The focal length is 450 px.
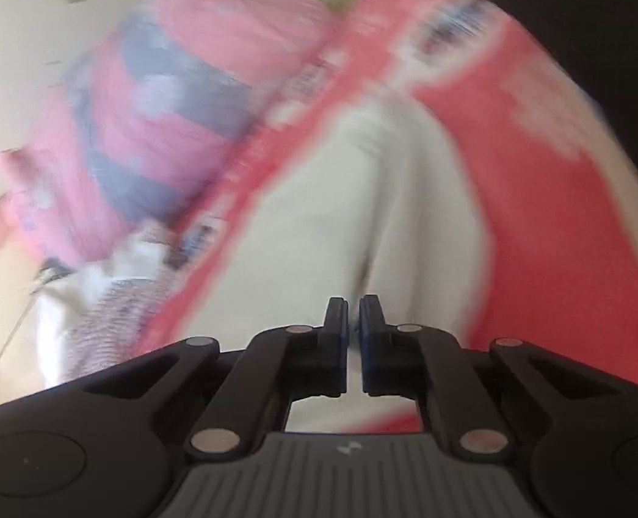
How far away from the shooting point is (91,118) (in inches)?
38.52

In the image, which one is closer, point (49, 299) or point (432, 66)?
point (432, 66)

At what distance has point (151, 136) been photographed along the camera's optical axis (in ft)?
3.198

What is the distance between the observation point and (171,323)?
626mm

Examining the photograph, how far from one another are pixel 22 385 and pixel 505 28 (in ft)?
4.353

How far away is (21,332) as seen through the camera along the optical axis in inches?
42.85

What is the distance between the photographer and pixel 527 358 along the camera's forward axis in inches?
3.20

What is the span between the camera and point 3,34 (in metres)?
1.463

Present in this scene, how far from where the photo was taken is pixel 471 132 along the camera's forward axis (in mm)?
276

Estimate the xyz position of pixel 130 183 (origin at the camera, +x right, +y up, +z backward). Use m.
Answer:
(-0.446, 0.167, -1.004)

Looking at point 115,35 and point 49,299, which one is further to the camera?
point 115,35

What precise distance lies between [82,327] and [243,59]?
660mm

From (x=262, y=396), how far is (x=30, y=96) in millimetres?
1946

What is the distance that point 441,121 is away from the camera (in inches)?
12.67

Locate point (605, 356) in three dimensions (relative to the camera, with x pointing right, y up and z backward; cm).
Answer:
(8.9, -3.4, -12.2)

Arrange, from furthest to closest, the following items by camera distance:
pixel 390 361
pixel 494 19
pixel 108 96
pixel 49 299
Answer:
pixel 108 96 → pixel 49 299 → pixel 494 19 → pixel 390 361

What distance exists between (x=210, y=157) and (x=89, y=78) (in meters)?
0.409

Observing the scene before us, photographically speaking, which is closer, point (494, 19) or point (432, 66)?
point (494, 19)

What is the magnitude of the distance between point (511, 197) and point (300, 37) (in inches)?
36.23

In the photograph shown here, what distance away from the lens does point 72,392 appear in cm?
6.7

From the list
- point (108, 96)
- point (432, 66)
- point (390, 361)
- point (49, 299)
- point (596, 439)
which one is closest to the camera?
point (596, 439)

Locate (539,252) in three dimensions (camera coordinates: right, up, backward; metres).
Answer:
(0.089, 0.001, -0.171)

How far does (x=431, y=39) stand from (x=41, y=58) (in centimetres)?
184.5
